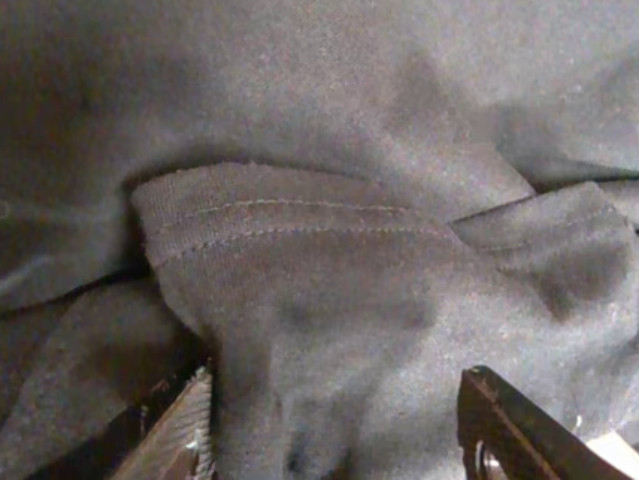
### The garment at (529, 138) is on the left or the right of the end effector?
right

### Along the approach direction, how far is the garment past the fingertips, in inches? Digits only.
3.7

### To point directly at the garment, which way does the arm need to shift in the wrist camera view, upward or downward?
up

